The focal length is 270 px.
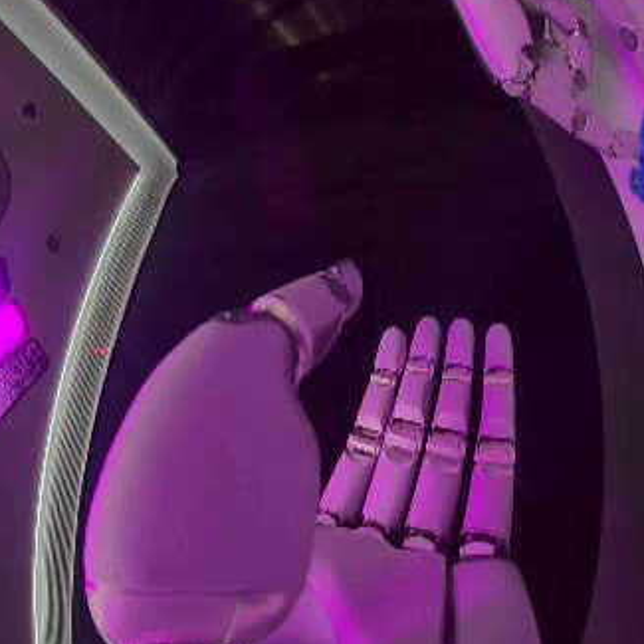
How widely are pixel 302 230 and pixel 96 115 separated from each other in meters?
1.266

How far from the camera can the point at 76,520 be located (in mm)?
886

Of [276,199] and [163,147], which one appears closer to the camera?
[276,199]

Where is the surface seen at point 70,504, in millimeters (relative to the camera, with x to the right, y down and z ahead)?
(-1318, 718, 872)

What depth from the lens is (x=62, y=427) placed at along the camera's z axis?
2.974 ft

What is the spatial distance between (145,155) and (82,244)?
1.839 ft

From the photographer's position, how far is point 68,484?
88.2 cm

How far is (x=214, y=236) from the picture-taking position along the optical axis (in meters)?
1.069

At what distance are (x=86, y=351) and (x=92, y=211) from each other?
59.6 cm

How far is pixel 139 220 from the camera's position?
4.270 feet

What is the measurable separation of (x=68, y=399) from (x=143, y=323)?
1.759ft

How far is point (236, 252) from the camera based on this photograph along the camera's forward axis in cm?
97.2

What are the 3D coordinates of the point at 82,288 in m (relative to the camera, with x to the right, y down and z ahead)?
(-1.218, -0.185, 1.046)

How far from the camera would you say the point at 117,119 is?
1.088 m

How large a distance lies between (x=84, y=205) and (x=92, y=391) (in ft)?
2.577

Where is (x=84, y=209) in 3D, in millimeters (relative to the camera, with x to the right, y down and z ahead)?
(-1195, -516, 1017)

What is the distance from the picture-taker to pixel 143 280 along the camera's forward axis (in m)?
1.243

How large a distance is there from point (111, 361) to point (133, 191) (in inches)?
30.82

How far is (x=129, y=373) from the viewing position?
3.418 ft
